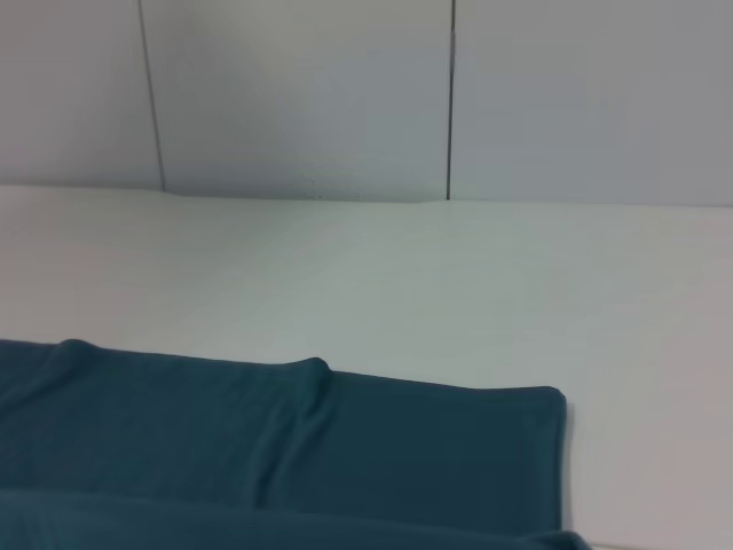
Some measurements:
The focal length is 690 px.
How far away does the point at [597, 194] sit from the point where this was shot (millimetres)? 887mm.
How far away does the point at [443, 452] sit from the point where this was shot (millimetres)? 397mm.
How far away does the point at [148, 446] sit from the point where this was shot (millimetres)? 406mm.
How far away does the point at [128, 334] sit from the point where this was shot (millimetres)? 552mm.
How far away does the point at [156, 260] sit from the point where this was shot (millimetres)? 714mm.
